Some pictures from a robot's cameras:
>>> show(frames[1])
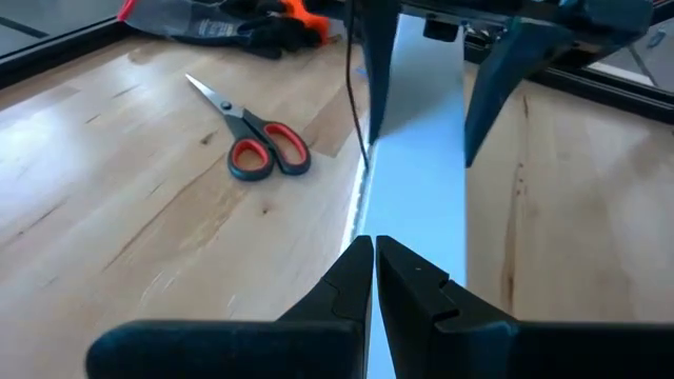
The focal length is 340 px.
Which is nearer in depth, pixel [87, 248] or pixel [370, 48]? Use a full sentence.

When pixel [87, 248] and pixel [370, 48] are compared by distance to the camera, the closer is pixel [370, 48].

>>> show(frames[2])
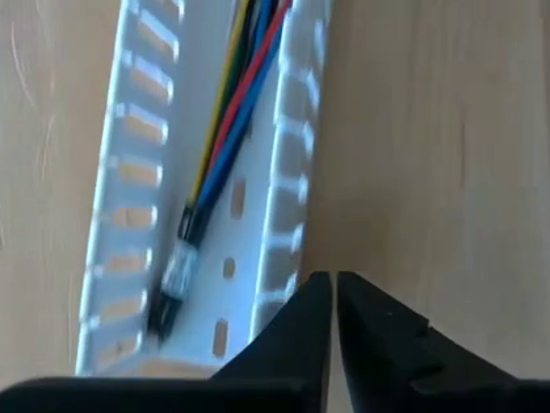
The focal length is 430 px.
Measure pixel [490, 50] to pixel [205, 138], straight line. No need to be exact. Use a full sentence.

Taking depth into account, pixel [490, 50] and pixel [205, 138] are 10 centimetres apart.

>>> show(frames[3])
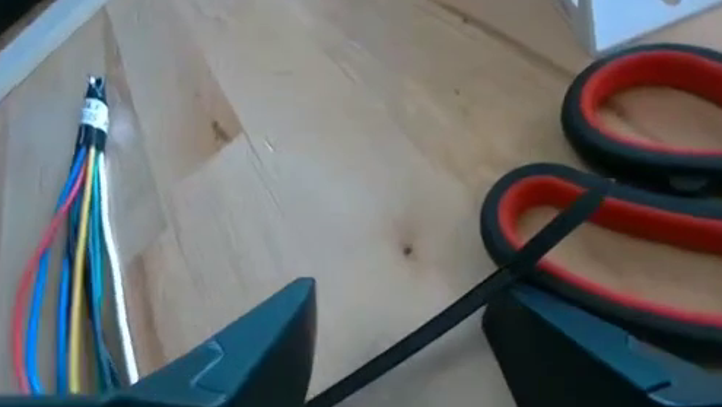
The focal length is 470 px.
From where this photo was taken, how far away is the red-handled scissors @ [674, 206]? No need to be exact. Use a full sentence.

The red-handled scissors @ [674, 206] lies at roughly 8 centimetres from the camera.

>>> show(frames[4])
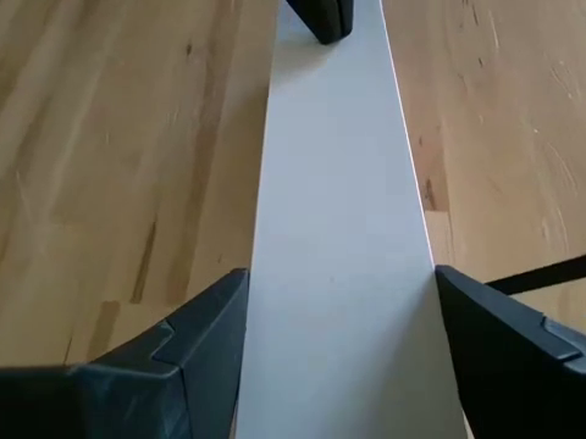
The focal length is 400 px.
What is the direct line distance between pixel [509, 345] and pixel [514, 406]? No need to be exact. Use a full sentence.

The Euclidean distance from pixel [509, 345] to pixel [514, 406] measures 1 centimetre.

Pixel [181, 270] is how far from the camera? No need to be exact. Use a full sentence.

Pixel [181, 270] lies at roughly 20 centimetres from the camera.

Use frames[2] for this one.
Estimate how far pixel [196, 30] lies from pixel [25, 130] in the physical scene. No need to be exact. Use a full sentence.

Between pixel [25, 130] and pixel [196, 30], the distance is 8 centimetres.

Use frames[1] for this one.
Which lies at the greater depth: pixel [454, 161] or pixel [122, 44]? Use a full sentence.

Given pixel [454, 161] and pixel [122, 44], the farther one from the lens is pixel [122, 44].

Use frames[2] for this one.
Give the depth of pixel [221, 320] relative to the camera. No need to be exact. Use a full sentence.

The camera is separated from pixel [221, 320] by 15 centimetres.

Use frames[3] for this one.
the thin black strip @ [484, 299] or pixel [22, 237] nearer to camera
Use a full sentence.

Looking at the thin black strip @ [484, 299] and pixel [22, 237], the camera sits closer to the thin black strip @ [484, 299].

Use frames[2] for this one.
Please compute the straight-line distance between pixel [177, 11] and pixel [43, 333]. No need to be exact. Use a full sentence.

The estimated distance from pixel [43, 333] to pixel [177, 11] is 13 centimetres.

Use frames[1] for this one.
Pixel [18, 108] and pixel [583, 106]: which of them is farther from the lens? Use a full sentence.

Between pixel [583, 106] and pixel [18, 108], the one that lies farther from the camera is pixel [583, 106].

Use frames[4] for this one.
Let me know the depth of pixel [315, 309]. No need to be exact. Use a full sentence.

The depth of pixel [315, 309] is 10 centimetres.

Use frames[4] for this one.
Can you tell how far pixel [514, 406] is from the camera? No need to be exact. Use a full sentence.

Relative to the camera, pixel [514, 406] sits at a depth of 7 centimetres.

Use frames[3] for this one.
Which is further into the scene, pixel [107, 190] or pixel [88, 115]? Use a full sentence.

Looking at pixel [107, 190] and pixel [88, 115], the one further back is pixel [88, 115].

